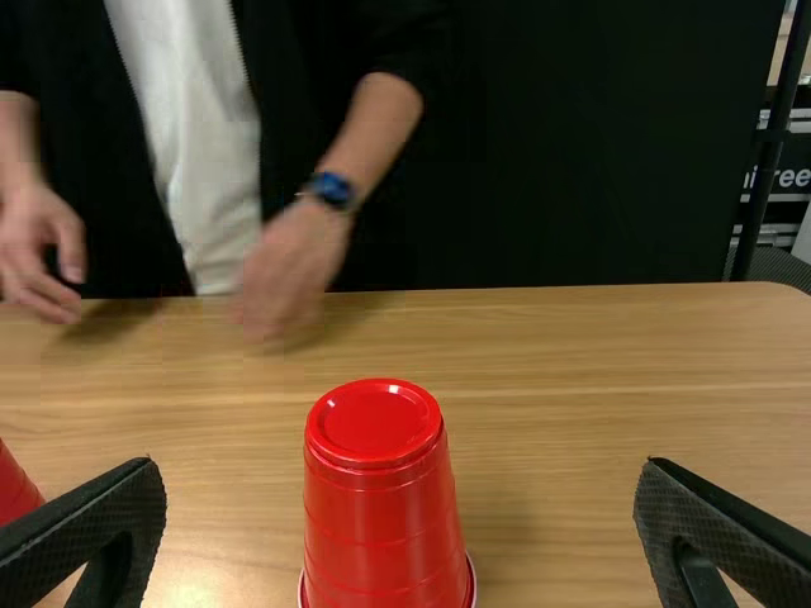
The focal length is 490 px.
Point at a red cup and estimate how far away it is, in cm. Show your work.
Position in the image: (384, 541)
Edges: (304, 493), (454, 493)
Apparent span = 454 - 304 = 150 px
Physical span ~ 6.9 cm
Depth = focal length * physical span / apparent span = 490 * 6.9 / 150 = 22.5 cm
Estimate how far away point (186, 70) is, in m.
0.542
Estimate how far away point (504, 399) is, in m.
0.420
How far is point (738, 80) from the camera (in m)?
0.751
